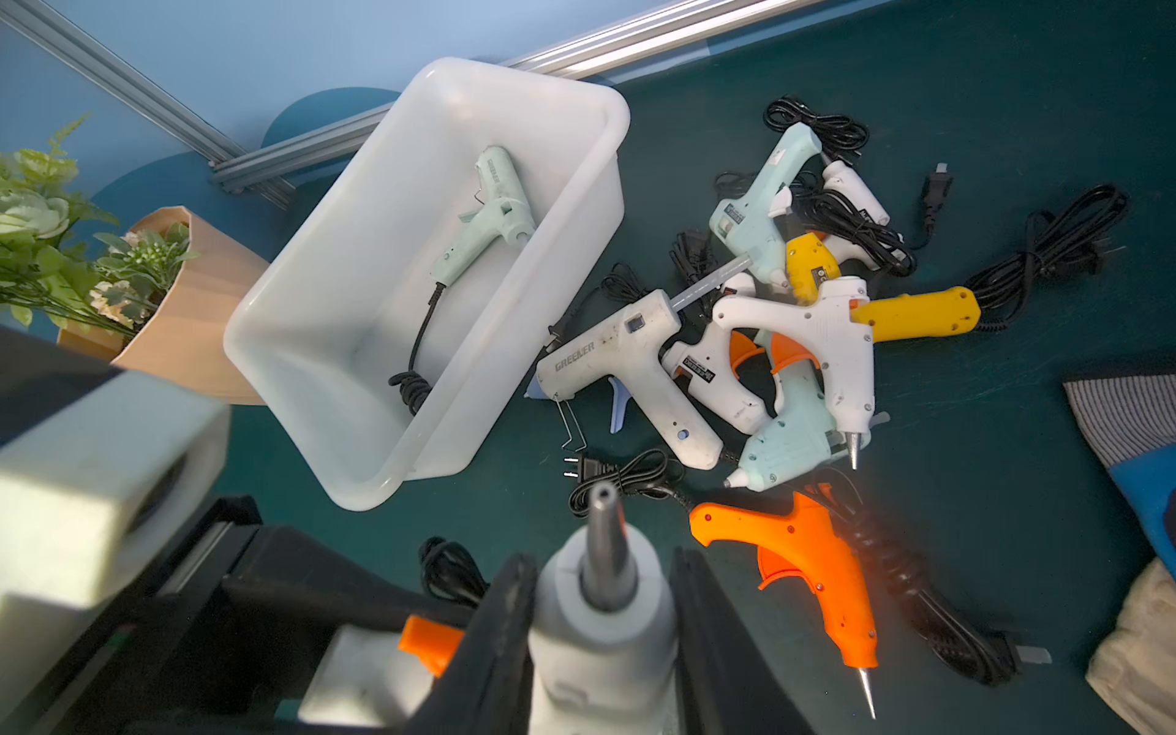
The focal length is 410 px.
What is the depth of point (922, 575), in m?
0.256
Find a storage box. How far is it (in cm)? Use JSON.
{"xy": [324, 325], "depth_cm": 50.3}
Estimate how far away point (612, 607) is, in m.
0.069
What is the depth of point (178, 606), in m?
0.104
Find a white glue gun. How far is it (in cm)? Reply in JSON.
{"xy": [839, 340], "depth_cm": 30.1}
